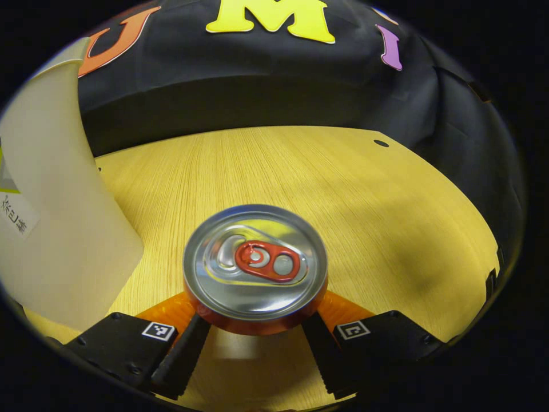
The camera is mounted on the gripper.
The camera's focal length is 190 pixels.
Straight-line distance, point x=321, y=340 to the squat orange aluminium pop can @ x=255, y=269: 0.056 metres.
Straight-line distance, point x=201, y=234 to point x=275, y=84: 0.456 metres.
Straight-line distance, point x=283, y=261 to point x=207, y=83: 0.441 metres.
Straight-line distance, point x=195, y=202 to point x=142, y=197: 0.100 metres.
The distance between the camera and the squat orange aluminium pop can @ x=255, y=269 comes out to 0.080 metres.
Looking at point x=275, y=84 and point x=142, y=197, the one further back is point x=275, y=84.
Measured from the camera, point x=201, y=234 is 0.086 metres away.
